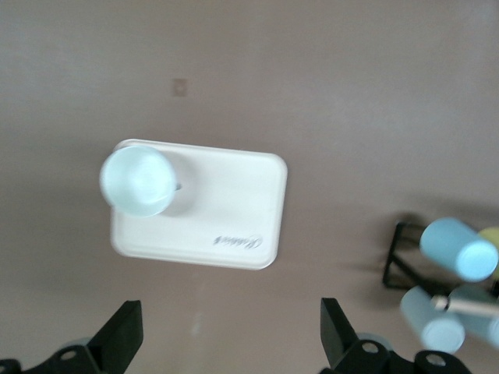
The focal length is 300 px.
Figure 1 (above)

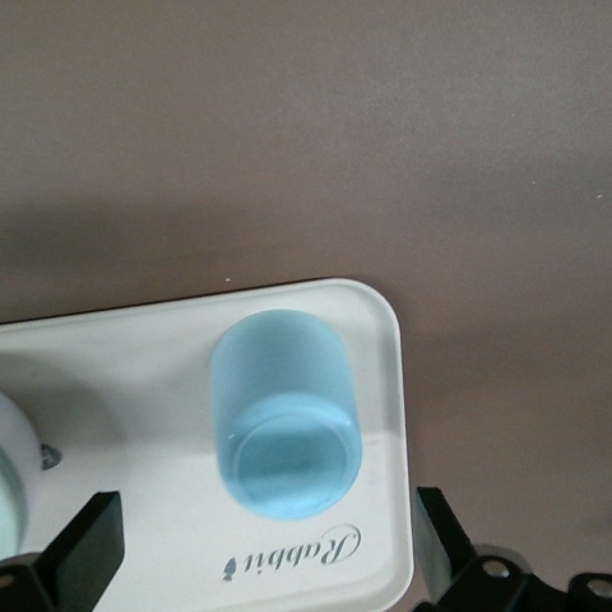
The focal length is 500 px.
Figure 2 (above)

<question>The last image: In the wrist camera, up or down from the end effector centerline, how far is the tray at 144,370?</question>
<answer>Nudge it 23 mm up.</answer>
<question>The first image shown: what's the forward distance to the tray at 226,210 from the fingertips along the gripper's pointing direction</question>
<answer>The tray at 226,210: 396 mm.</answer>
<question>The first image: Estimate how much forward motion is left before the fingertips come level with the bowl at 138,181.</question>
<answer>373 mm more.</answer>
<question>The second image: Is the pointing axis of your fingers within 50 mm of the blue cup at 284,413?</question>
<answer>Yep</answer>
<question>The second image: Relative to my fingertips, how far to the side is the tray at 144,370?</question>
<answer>72 mm left.</answer>
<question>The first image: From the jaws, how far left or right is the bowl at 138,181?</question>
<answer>191 mm left, approximately.</answer>
